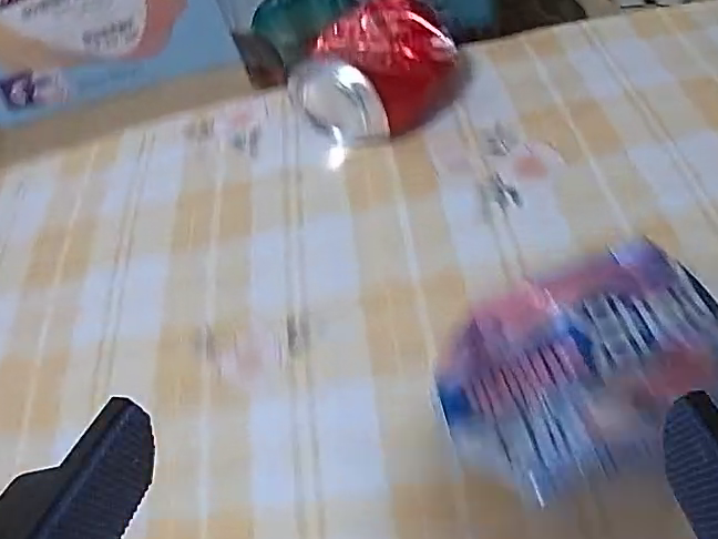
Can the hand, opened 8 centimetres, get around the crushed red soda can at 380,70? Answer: nope
